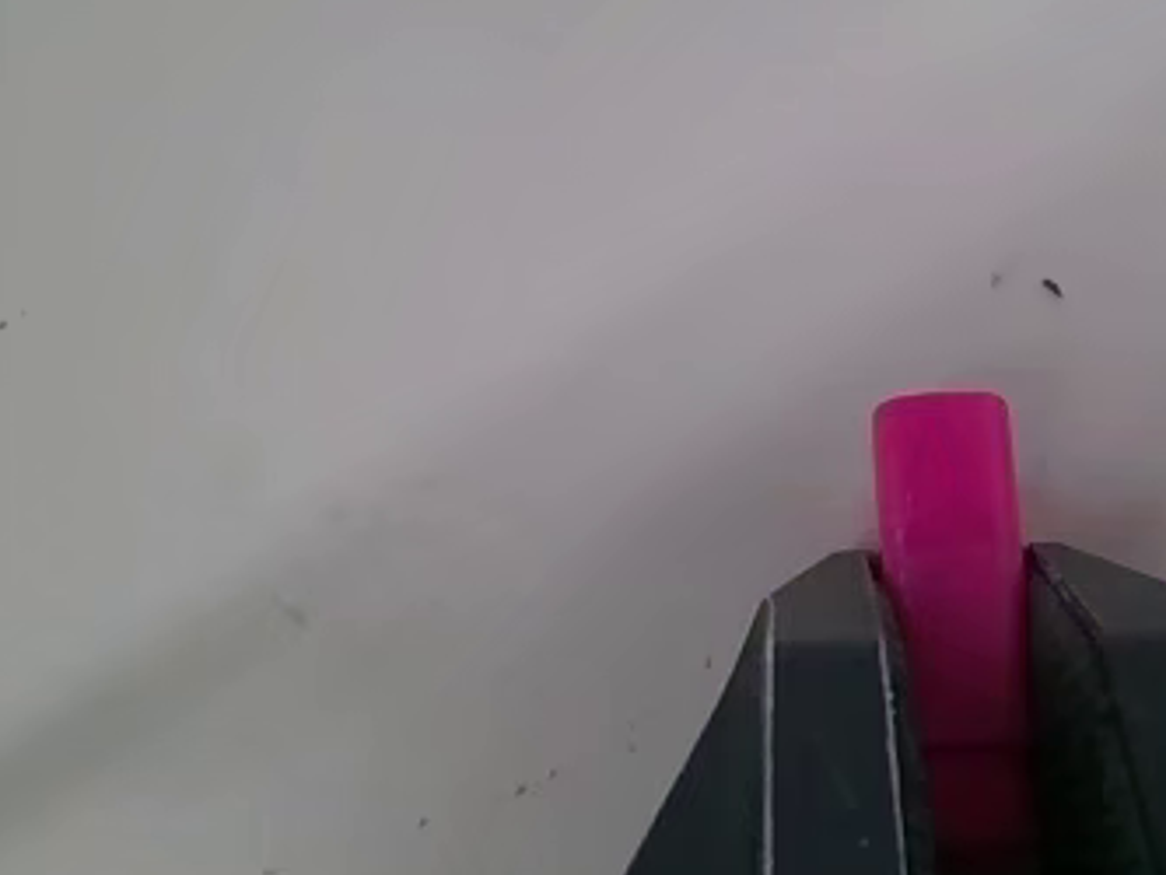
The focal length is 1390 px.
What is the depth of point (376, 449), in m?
0.11
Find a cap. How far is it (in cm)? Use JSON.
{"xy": [943, 512], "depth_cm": 9.2}
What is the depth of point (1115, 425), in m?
0.11
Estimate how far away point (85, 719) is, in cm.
10.2
